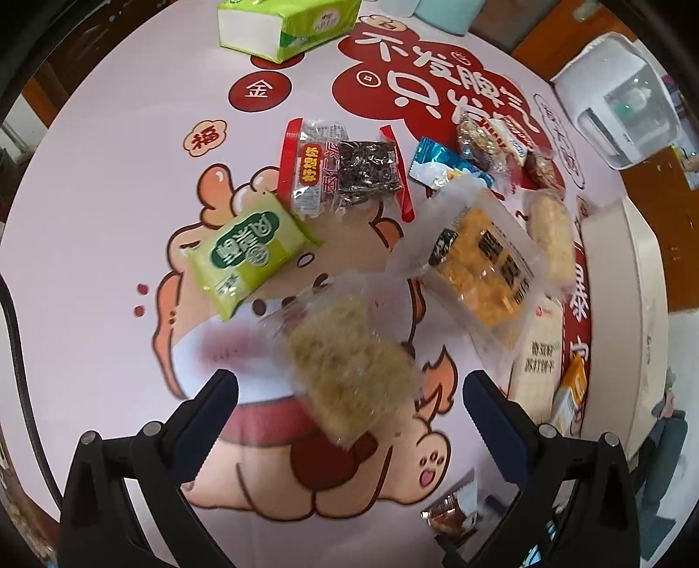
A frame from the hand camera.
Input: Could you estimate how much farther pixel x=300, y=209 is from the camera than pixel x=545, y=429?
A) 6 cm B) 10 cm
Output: B
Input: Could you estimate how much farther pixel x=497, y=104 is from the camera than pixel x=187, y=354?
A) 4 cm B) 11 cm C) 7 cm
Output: B
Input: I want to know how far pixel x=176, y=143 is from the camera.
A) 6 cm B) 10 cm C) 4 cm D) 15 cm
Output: D
